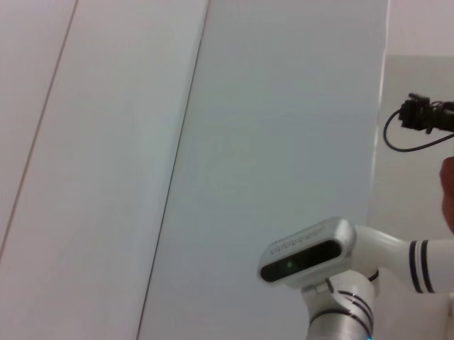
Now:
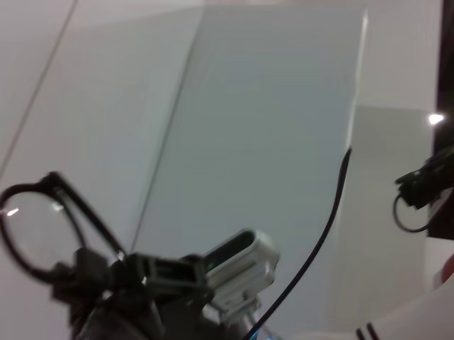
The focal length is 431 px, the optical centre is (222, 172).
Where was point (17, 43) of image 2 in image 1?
[37, 9]
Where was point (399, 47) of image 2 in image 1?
out of view
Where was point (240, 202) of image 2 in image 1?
[269, 164]
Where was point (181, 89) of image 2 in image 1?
[201, 48]
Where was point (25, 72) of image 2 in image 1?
[47, 40]
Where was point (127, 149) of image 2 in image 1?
[152, 115]
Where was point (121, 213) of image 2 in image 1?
[150, 180]
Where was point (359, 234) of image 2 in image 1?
[384, 188]
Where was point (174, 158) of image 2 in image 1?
[198, 121]
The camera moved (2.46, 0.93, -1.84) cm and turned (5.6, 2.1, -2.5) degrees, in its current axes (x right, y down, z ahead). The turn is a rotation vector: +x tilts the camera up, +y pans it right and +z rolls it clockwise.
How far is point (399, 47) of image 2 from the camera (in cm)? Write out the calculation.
Same point in image 1: out of view, so can't triangulate
Depth by eye ≈ 219.8 cm
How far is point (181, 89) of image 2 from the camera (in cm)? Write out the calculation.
Same point in image 1: (201, 48)
Lens distortion: small
With the camera's turn undone = (201, 48) rotated by (-5.6, -2.1, 2.5) degrees = (190, 91)
Parallax in x = 190 − 181 = 9 px, too small to triangulate
Depth by eye ≈ 102.1 cm
